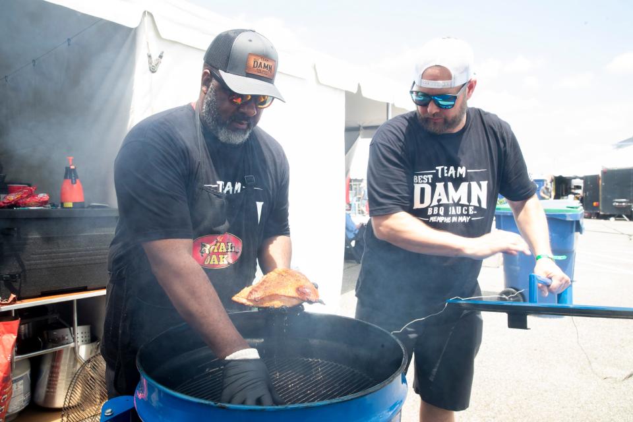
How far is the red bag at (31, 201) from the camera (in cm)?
285.2
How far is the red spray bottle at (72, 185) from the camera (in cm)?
302.9
